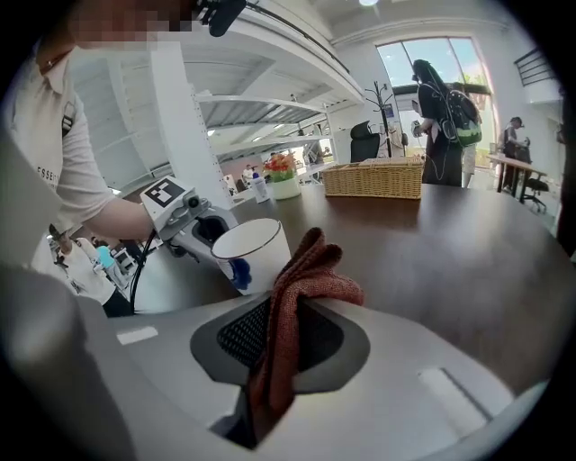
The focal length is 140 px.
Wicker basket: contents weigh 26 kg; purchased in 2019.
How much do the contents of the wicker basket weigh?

The contents of the wicker basket weigh 26 kg.

Where along the depth axis is the surface at (x=318, y=275), counting from the camera (mm)?

Roughly 95 mm

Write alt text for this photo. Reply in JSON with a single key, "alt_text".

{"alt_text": "Wrist camera view of a gripper holding a reddish-brown cloth beside a white mug on a dark table, with a wicker basket and people in a bright hall behind"}

What is the depth value of the cloth at (x=297, y=288) (mm)?

Roughly 88 mm

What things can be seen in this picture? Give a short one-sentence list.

A reddish-brown cloth, a white mug with a blue design, a wicker basket, a potted plant with red flowers, a bottle, a dark table, a coat stand, an office chair and several people.

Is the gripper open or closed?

Closed on the cloth

Roughly how far is the cloth at (x=297, y=288) from the surface at (x=323, y=254) in the actual scene (mm)?

Roughly 31 mm

